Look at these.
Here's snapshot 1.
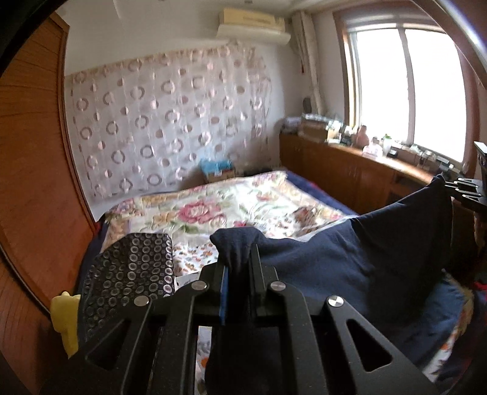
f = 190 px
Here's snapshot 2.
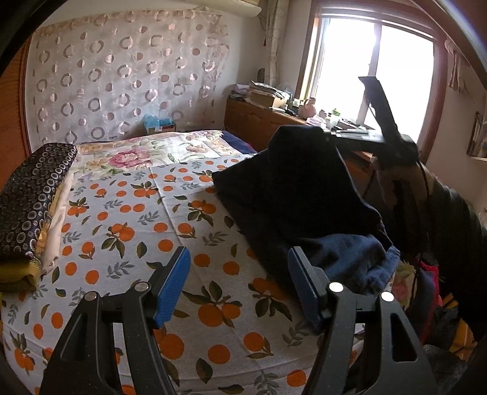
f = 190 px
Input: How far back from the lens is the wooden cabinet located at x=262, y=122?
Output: 1.79 m
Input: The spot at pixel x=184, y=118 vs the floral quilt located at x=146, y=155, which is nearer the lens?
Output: the floral quilt located at x=146, y=155
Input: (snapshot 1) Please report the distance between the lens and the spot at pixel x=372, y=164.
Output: 1.23 m
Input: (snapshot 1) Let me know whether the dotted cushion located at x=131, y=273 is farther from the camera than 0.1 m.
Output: yes
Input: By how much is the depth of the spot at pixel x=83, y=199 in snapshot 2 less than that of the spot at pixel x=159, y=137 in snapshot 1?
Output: 1.44 m
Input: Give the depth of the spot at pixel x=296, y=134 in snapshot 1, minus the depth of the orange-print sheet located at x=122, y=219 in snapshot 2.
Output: 1.76 m
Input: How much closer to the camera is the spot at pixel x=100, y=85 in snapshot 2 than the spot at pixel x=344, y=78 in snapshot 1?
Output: 0.29 m
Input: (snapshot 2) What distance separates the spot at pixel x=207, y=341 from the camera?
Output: 0.15 m
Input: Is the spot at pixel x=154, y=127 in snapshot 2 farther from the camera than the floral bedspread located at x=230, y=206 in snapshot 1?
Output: yes
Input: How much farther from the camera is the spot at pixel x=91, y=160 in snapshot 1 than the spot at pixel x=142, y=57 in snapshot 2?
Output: 0.22 m
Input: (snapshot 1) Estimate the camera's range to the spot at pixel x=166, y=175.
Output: 1.90 m
